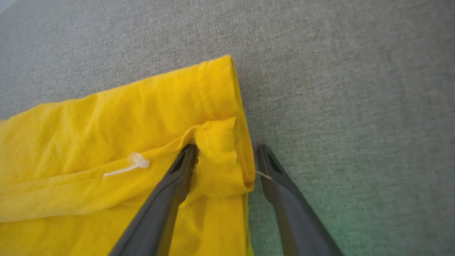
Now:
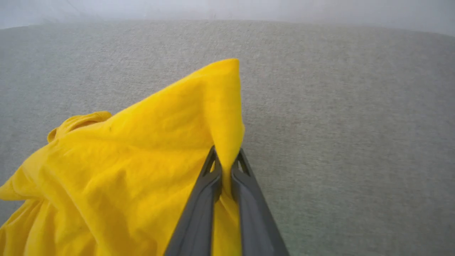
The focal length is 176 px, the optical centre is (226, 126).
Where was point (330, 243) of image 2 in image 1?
[262, 55]
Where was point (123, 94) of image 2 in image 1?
[37, 28]
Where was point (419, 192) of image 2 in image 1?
out of view
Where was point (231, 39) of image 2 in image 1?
out of view
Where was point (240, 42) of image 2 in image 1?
out of view
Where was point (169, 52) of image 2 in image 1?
out of view
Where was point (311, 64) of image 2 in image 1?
out of view
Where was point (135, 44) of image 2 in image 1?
out of view
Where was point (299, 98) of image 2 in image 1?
out of view
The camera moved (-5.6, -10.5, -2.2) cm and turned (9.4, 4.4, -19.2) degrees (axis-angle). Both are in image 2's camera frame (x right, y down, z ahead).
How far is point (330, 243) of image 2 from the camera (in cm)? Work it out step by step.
Match in image 1: (262, 55)
Lens distortion: small
Corrected for the turn = (262, 55) rotated by (-9.4, -4.4, 19.2) degrees = (262, 100)
Disparity in y = 100 - 243 = -143 px
Pixels from centre = 100 - 126 = -26 px
Depth = (focal length · move down - pixels from centre · move ahead) / disparity = (176 · (-10.5) - (-26) · (-2.2)) / (-143) = (-1848 - 57.2) / (-143) = -1905.2 / (-143) = 13.3 cm
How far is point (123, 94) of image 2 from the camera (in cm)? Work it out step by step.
Match in image 1: (37, 28)
Lens distortion: too large to triangulate
Estimated depth ≈ 21.0 cm
